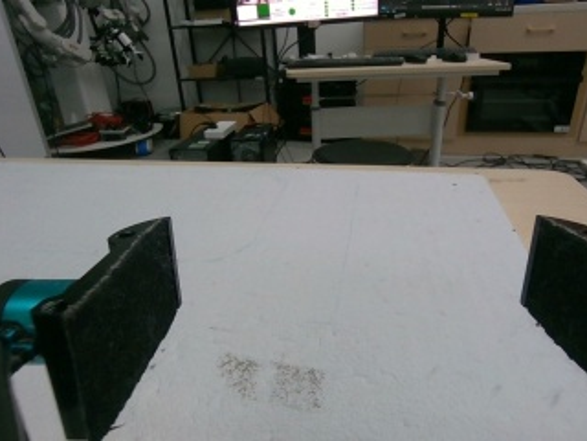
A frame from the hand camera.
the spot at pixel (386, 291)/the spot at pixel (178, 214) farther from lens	spot at pixel (178, 214)
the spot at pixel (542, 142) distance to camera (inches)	99.7
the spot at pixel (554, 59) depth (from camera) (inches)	93.8
